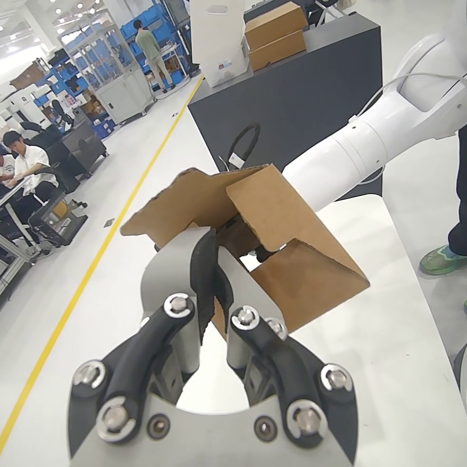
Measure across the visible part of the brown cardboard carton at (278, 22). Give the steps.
Actual size ≈ 21.0 cm
Edge pixels: (246, 36), (303, 12)
Size in pixels = √((303 - 246)² + (36 - 12)²) = 62 px
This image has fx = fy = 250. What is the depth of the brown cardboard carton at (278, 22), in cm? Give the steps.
Depth = focal length · actual size / size in pixels = 250 · 21.0 / 62 = 84.7 cm
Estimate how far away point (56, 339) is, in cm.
183.9
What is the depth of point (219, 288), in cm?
11.8
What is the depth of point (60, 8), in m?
5.567
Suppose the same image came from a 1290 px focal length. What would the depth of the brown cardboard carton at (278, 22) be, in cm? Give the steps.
Depth = focal length · actual size / size in pixels = 1290 · 21.0 / 62 = 436.9 cm
